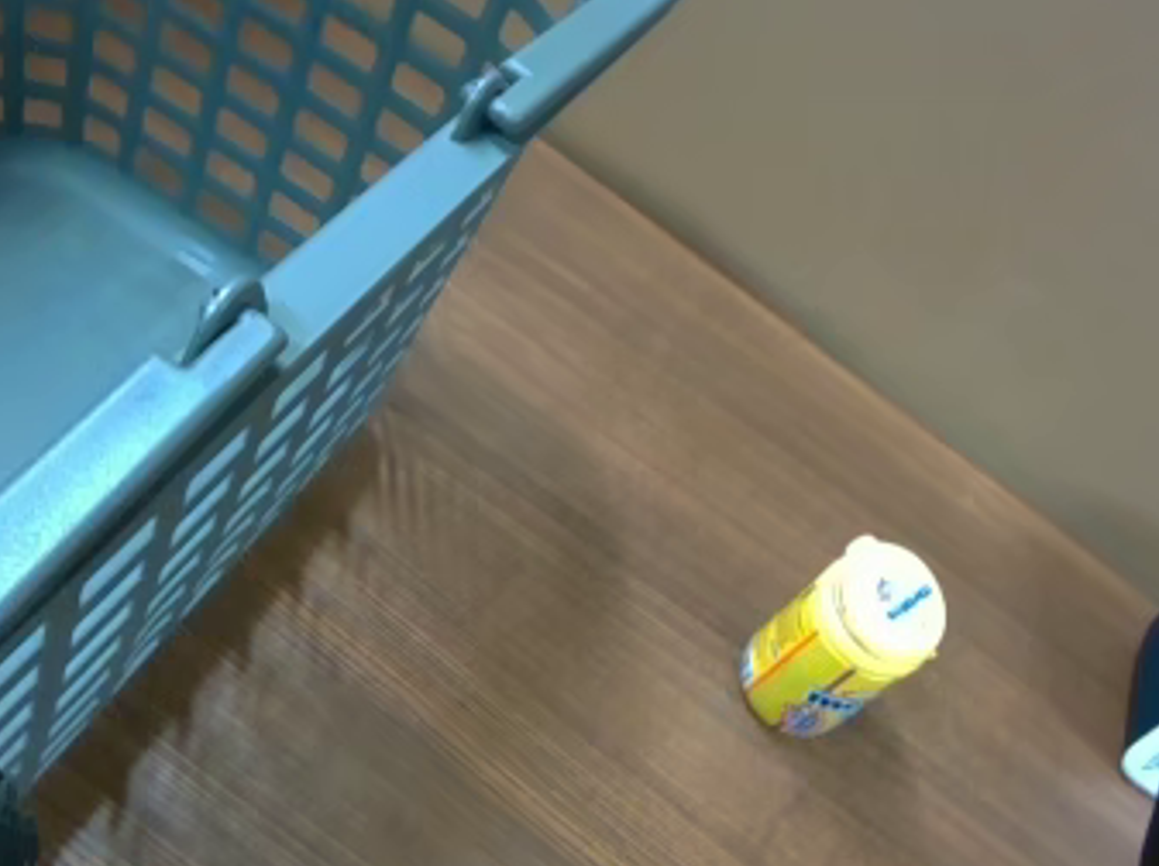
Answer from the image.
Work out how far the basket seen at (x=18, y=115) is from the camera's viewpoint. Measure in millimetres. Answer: about 516 millimetres
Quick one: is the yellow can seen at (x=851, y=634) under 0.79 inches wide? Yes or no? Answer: no
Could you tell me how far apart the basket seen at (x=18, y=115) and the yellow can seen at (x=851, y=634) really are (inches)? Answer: about 17.5 inches
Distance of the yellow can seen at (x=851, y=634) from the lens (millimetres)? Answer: about 467 millimetres
